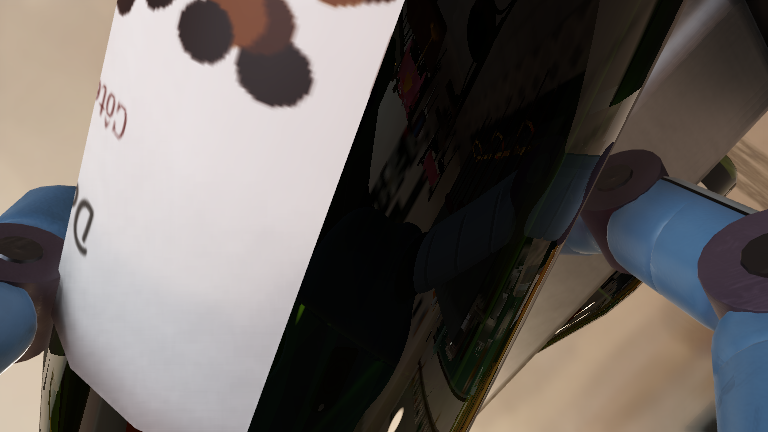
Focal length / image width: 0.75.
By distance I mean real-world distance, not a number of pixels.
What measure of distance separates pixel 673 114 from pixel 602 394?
2.038 feet

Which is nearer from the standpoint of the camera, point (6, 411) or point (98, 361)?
point (98, 361)

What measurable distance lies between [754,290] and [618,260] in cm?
3.0

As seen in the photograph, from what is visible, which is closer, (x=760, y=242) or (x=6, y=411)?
(x=760, y=242)

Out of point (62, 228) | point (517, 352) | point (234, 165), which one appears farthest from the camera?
point (517, 352)

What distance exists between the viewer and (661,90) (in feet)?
0.856

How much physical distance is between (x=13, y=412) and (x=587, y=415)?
67.7 centimetres

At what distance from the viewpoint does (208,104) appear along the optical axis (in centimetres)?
6.5

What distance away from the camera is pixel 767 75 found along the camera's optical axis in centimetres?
27.9

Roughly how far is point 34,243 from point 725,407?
98 millimetres

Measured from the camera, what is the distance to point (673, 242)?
8.3 centimetres

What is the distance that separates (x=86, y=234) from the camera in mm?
81

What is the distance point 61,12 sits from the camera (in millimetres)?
400

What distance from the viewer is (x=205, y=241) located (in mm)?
69

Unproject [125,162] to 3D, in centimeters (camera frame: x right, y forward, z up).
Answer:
(-3.2, 7.3, 0.7)

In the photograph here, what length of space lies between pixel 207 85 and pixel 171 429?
4.5 cm

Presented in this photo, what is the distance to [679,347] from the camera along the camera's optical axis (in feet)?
2.659

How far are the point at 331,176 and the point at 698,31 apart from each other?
0.830 feet

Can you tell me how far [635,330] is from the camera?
2.498ft

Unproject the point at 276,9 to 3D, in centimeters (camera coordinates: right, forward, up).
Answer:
(-1.1, 6.1, 2.1)

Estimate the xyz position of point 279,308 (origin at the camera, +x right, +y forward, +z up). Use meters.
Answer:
(-0.012, 0.069, -0.011)

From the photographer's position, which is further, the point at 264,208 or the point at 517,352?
the point at 517,352

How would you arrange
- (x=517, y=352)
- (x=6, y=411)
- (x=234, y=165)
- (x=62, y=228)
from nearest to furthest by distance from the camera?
(x=234, y=165), (x=62, y=228), (x=517, y=352), (x=6, y=411)
